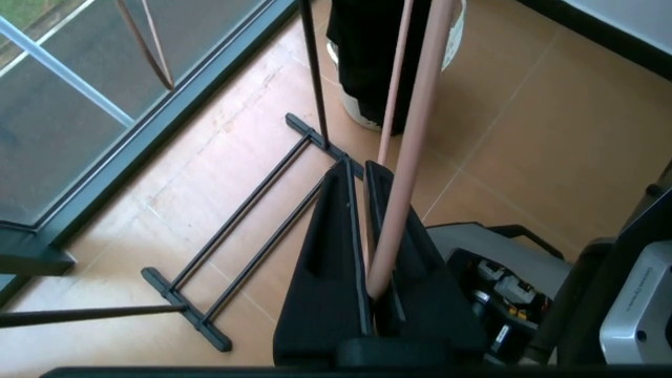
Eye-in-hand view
real distance pixel (666, 163) to pixel (151, 182):
1.9 m
nearer item, pixel (658, 290) vs pixel (666, 163):
Pixel (658, 290)
distance from camera to pixel (72, 84):
1.0 m
pixel (276, 152) depth value:
1.3 m
Distance (pixel (225, 201), pixel (72, 84)):
0.6 m
pixel (276, 152) → pixel (658, 290) length:
1.1 m
